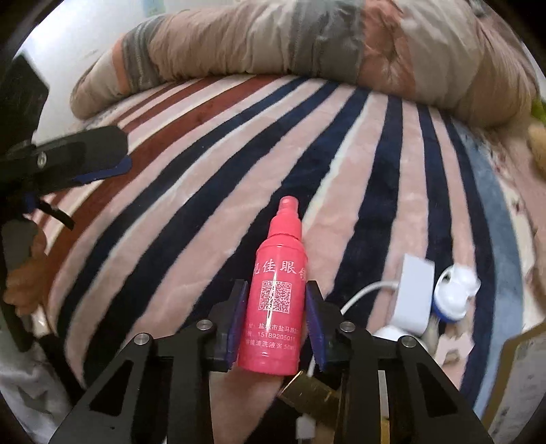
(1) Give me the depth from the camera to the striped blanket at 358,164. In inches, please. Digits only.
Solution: 7.7
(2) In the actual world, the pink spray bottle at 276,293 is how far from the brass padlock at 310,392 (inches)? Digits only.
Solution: 2.2
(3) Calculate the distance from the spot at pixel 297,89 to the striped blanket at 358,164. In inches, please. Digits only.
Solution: 10.2
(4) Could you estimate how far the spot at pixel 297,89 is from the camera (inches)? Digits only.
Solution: 13.4
